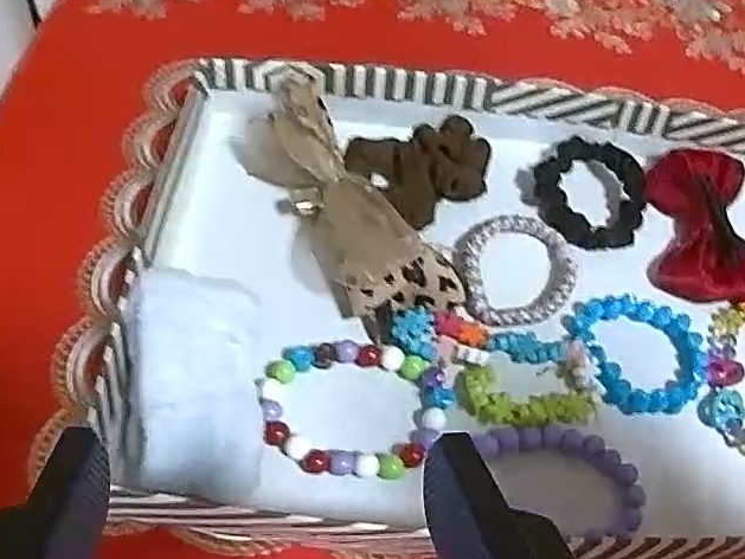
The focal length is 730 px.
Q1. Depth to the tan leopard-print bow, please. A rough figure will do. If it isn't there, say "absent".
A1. 30cm.

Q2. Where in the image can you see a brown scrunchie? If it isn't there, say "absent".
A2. <421, 166>

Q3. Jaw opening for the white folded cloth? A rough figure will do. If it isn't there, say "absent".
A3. 5cm.

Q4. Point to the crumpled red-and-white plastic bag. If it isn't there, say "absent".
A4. absent

